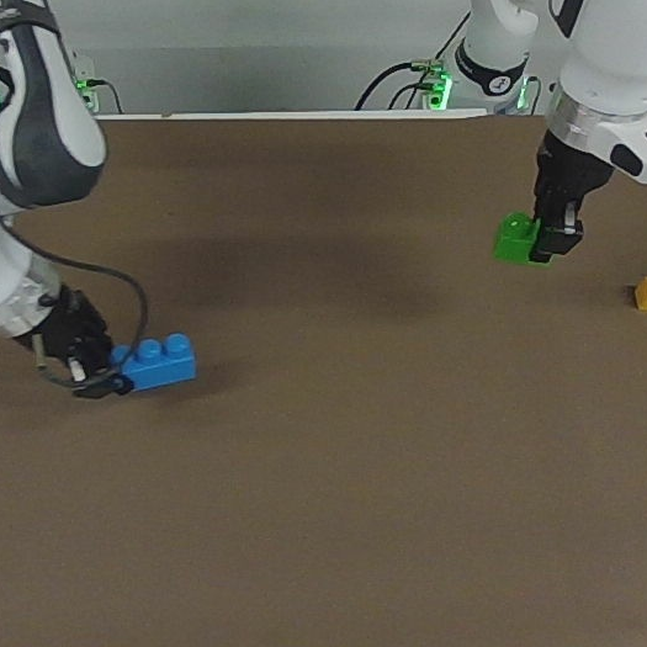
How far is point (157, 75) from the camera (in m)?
1.96
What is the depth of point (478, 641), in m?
0.79
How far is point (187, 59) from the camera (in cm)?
193.6
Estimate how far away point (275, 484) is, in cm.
89.2
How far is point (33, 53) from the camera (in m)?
0.67
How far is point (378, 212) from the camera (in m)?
1.14
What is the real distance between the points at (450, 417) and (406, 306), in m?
0.17
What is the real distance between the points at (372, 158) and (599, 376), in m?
0.47
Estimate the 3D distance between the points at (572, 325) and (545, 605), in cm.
36.5
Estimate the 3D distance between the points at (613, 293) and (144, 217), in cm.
67.4
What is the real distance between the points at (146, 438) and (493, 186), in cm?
64.4
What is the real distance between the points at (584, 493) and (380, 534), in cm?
24.9
